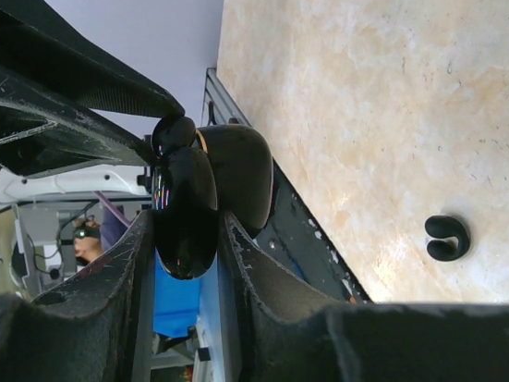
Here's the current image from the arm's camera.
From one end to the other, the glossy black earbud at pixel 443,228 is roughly 2.6 cm.
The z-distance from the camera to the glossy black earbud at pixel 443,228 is 22.4 cm.
